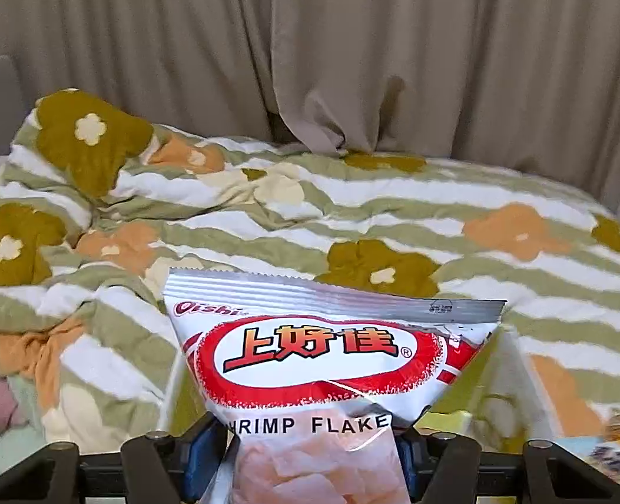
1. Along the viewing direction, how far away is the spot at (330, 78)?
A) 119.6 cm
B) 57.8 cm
A)
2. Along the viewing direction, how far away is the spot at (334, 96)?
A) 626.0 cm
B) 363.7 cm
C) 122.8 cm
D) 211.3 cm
C)
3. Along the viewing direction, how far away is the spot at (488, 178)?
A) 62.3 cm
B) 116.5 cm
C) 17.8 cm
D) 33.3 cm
B)
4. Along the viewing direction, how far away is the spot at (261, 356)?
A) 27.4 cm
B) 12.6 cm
B)
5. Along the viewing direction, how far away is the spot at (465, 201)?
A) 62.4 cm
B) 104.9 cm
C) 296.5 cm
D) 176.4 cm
B)
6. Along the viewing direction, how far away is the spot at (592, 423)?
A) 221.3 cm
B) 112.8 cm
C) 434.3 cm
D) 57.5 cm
D)
